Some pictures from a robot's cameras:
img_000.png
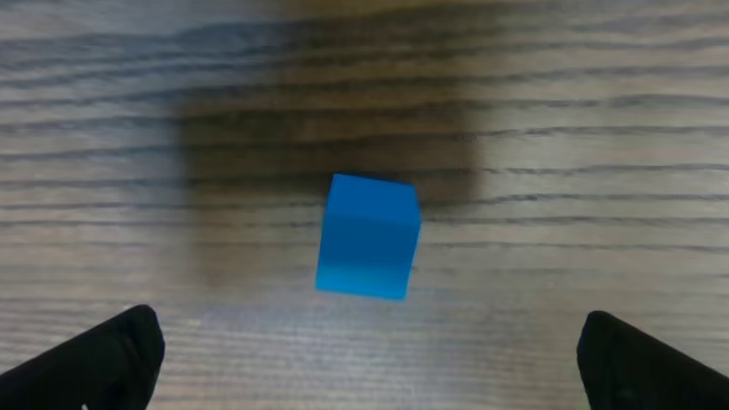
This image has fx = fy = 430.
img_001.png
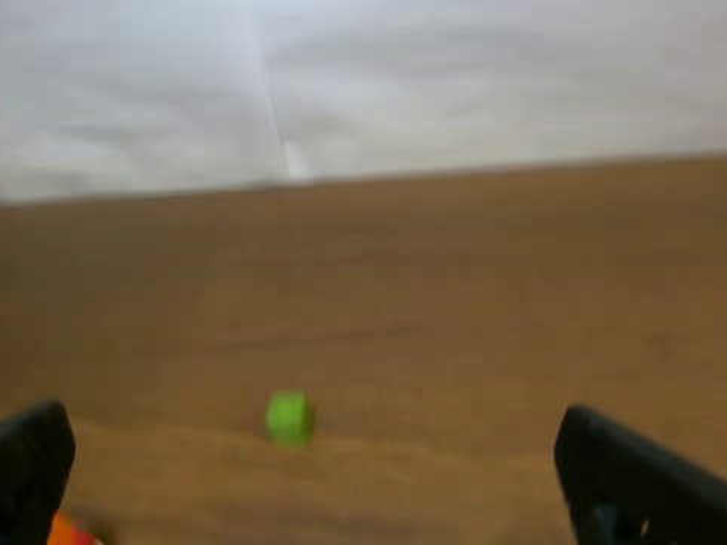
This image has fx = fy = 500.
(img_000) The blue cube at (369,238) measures 1.0 in across.
